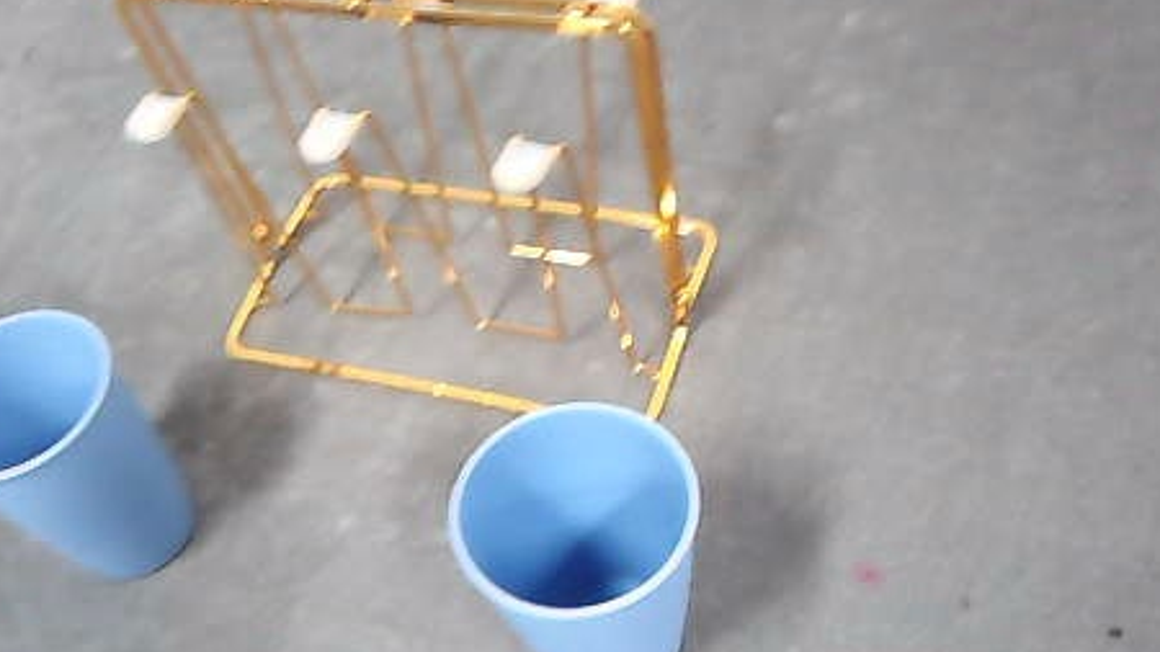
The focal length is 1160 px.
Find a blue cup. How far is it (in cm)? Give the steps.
Position in the image: (27, 421)
Edges: (17, 523), (113, 361)
Size in the image = √((113 - 17)² + (523 - 361)²) = 188 px
True size ≈ 7.6 cm
Depth = focal length · true size / size in the image = 1160 · 7.6 / 188 = 46.9 cm
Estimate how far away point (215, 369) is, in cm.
58.9
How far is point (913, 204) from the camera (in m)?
0.557
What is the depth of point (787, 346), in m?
0.529
